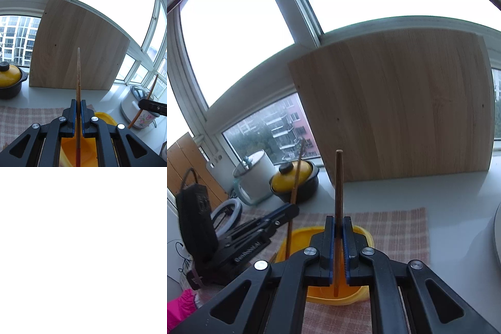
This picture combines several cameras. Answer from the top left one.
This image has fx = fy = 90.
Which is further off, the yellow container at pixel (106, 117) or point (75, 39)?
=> Point (75, 39), by depth.
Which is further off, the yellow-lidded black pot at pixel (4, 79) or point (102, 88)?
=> Point (102, 88), by depth.
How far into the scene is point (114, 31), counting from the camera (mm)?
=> That's 399 millimetres.
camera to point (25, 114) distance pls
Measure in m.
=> 0.231 metres, roughly.
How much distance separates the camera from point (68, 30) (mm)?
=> Close to 303 millimetres.
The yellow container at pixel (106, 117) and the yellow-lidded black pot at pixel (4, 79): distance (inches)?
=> Roughly 13.3 inches in a straight line.
